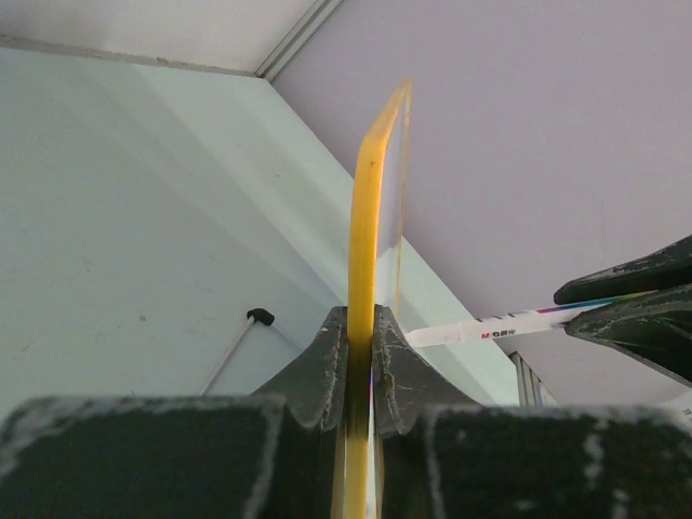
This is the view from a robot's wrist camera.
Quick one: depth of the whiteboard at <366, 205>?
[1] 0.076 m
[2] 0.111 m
2

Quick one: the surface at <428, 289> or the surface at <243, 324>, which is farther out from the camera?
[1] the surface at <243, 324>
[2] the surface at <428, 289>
2

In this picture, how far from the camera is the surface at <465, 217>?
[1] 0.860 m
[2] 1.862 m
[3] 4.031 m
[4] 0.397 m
1

